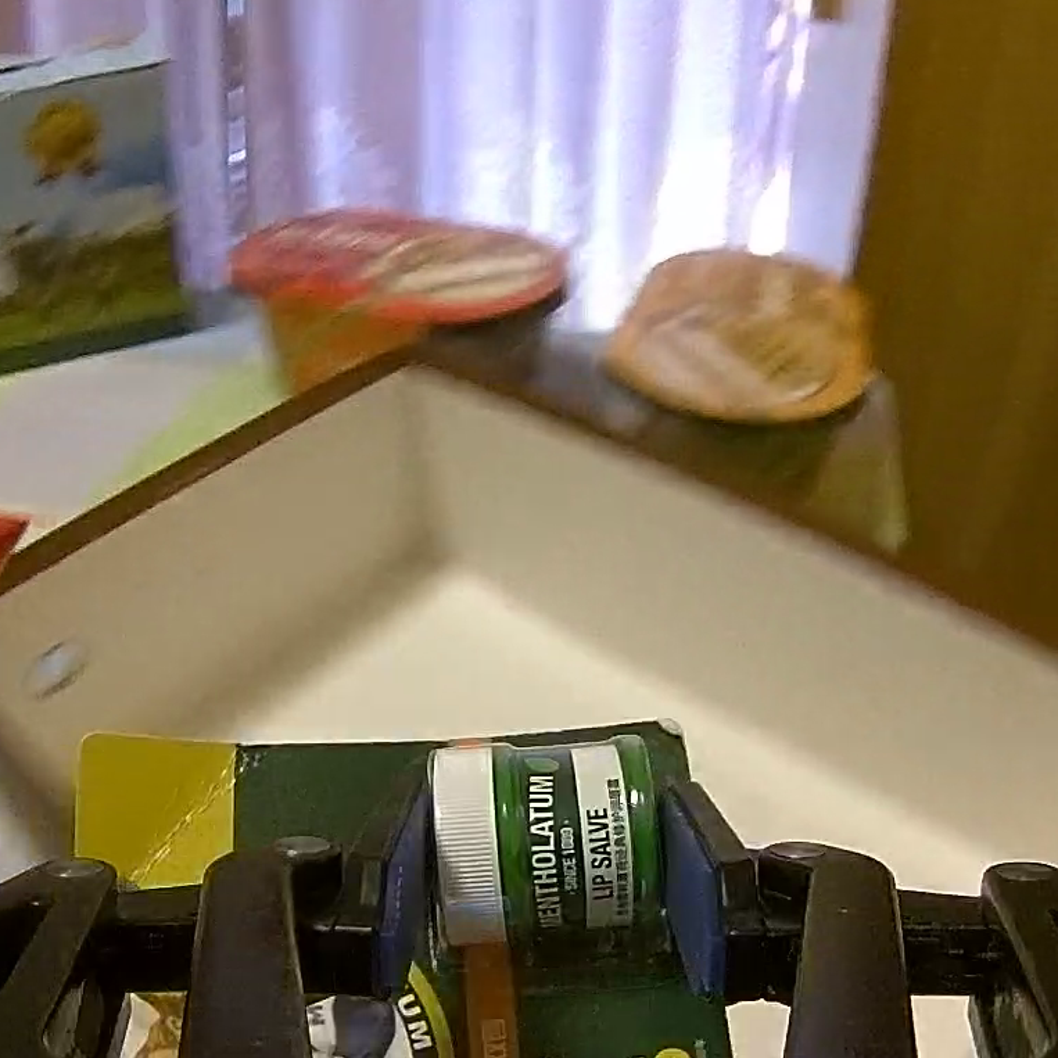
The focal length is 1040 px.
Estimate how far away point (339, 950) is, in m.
0.09
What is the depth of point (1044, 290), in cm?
60.6
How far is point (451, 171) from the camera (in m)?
1.48
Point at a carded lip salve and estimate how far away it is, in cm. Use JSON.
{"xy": [544, 839], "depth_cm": 12.7}
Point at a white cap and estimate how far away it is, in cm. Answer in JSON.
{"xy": [466, 839], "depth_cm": 12.7}
